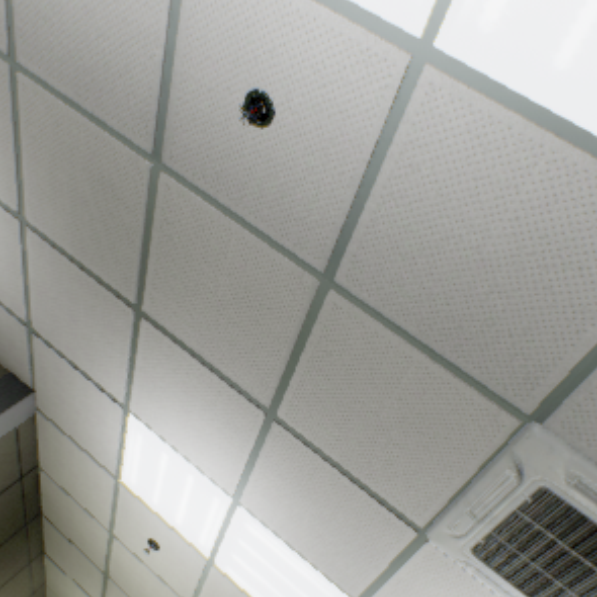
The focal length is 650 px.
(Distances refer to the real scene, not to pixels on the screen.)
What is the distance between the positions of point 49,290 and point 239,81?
231 centimetres

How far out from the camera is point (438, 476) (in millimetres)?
2956

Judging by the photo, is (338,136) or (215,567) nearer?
(338,136)

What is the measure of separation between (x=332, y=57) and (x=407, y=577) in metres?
2.65

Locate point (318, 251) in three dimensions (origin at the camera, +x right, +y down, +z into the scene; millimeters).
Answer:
(77, -182, 2758)

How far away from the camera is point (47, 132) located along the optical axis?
3452 millimetres

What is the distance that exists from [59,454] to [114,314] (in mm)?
2289

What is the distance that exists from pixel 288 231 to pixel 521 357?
107cm

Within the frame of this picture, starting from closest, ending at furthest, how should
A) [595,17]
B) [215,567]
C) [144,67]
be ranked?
[595,17]
[144,67]
[215,567]

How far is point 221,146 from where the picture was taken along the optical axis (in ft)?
9.19

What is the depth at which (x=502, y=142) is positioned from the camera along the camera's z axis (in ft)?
6.98

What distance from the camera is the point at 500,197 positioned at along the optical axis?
2.21 metres

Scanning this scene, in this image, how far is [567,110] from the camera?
1.98 m

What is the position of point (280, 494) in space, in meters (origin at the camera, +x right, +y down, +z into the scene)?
(-0.12, 1.19, 3.79)

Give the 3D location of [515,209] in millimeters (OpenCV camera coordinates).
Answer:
(699, -277, 2198)

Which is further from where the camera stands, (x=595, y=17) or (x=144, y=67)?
(x=144, y=67)

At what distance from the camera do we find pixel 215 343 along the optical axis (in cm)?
346

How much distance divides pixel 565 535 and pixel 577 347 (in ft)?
2.84

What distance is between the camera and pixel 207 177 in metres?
2.93

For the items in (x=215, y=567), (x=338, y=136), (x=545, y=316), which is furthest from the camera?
(x=215, y=567)

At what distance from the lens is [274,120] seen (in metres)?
2.59

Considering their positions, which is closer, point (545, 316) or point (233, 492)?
point (545, 316)

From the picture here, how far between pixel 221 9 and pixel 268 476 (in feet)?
8.13
